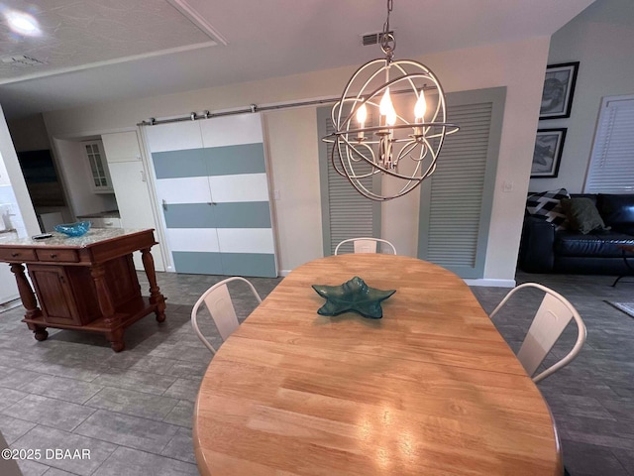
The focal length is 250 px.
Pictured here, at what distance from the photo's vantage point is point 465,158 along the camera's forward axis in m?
2.64

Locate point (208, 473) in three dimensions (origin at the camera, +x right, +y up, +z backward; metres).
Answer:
(-0.24, -0.51, -0.55)

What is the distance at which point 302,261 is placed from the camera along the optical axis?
343 centimetres

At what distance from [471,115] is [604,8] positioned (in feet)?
7.86

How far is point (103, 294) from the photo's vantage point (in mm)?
2014

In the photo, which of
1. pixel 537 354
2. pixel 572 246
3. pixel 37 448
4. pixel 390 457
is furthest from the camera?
pixel 572 246

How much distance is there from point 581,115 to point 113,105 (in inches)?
242

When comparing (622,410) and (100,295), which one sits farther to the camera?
(100,295)

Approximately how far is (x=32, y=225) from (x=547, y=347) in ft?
16.1

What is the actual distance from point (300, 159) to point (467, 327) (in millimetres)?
2560

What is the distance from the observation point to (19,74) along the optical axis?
254 cm

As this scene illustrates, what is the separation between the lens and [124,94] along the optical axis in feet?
10.4

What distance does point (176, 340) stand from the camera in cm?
220

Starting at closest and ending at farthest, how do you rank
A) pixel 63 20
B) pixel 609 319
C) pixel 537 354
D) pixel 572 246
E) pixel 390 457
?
pixel 390 457, pixel 537 354, pixel 63 20, pixel 609 319, pixel 572 246

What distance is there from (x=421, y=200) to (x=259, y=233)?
6.67 feet

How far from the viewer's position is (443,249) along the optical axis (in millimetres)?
2914

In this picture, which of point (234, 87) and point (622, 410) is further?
point (234, 87)

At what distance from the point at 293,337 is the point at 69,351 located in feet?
7.61

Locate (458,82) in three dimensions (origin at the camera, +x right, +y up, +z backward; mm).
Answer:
(1389, 1525, -2506)

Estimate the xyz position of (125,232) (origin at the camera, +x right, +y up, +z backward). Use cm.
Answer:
(-165, 5, -219)

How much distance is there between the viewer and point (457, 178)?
2705 millimetres

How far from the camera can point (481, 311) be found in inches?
44.3
